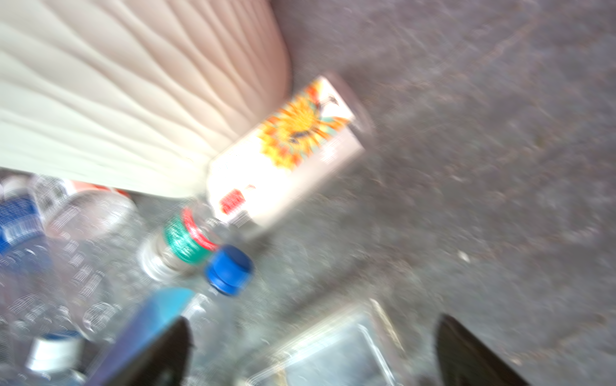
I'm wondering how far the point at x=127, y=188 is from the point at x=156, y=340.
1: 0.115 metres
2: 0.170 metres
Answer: 2
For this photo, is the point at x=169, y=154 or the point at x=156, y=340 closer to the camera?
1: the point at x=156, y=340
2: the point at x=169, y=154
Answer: 1
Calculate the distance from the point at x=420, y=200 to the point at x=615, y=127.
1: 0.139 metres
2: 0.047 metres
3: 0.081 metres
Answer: 1
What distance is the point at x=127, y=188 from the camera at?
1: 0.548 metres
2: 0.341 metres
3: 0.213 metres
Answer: 3
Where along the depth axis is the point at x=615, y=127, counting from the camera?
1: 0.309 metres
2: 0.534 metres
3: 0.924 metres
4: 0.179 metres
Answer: 4
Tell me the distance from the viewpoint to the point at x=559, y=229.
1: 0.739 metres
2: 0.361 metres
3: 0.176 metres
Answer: 3
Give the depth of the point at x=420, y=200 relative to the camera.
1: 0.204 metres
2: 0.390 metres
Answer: 1
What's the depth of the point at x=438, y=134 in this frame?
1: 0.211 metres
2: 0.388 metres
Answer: 1
